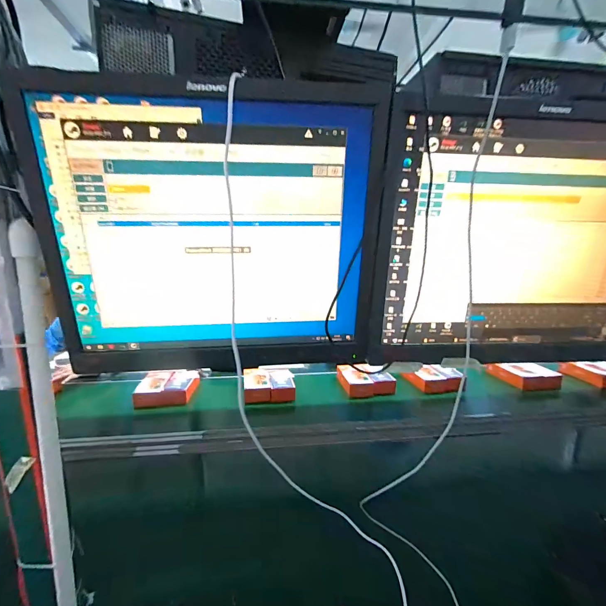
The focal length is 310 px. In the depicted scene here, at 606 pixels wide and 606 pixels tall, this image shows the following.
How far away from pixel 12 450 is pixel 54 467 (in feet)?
0.165

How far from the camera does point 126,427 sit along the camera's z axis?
1386 mm

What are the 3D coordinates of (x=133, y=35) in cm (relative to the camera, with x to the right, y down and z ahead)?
(-20.8, -32.7, 37.1)

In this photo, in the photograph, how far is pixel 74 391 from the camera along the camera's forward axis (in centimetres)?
141.4

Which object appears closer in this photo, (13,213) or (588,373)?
(13,213)

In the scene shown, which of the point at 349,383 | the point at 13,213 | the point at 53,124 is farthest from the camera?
the point at 349,383

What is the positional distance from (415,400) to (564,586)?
766 millimetres

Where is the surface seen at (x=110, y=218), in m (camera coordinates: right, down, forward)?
(-0.208, -0.091, 0.327)

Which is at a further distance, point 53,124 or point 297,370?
point 297,370

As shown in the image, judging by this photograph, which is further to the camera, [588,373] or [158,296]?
[588,373]

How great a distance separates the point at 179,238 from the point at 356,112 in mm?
234

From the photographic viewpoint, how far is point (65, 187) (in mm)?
311

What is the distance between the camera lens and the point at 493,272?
2.086 feet

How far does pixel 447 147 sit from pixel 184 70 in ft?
1.119

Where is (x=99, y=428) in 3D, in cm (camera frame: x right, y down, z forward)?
(-89.2, 54.8, 132.6)

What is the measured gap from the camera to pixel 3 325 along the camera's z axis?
34.0 centimetres

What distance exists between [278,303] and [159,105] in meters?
0.242

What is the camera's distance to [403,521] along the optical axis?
78.1cm

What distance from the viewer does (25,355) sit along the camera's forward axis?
0.352 m

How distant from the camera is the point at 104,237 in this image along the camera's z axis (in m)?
0.331

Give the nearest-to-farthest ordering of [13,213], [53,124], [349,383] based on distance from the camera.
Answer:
[53,124] → [13,213] → [349,383]

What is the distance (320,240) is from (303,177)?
7.3 cm

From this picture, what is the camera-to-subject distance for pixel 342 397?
1.283 m
